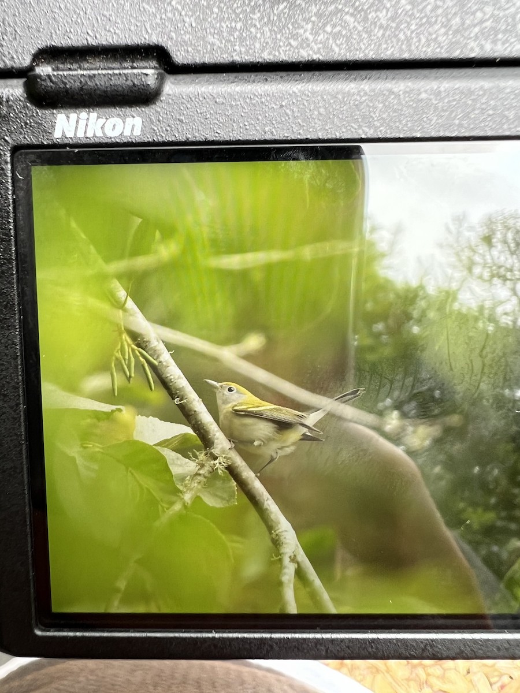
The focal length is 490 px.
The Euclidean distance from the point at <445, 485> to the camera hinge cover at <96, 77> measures 5 centimetres.
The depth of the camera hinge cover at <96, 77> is 5 centimetres.
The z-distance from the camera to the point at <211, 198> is 5 centimetres.
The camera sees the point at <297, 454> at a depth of 5 centimetres.
